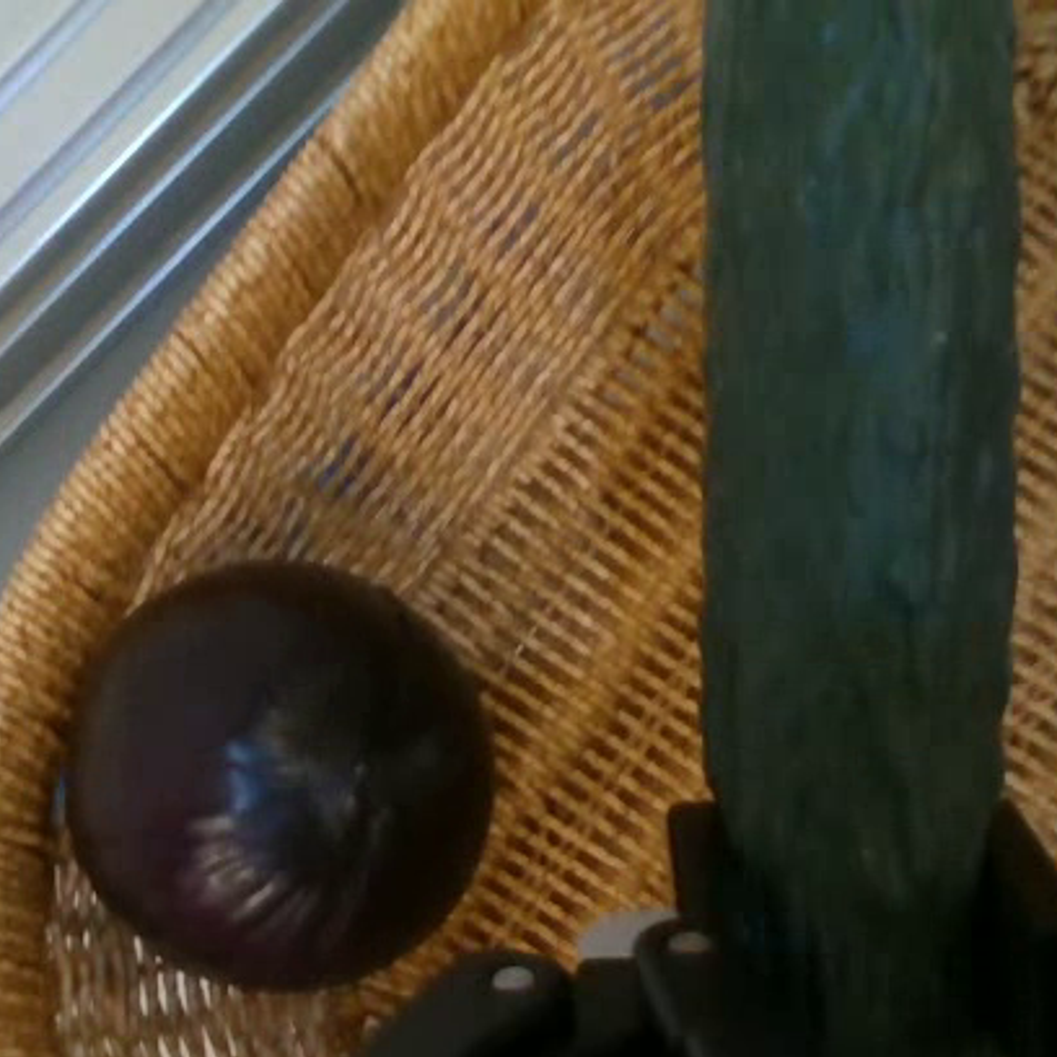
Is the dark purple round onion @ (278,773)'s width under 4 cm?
No
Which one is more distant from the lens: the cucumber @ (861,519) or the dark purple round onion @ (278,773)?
The dark purple round onion
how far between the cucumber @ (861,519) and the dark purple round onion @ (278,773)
Approximately 5.7 in
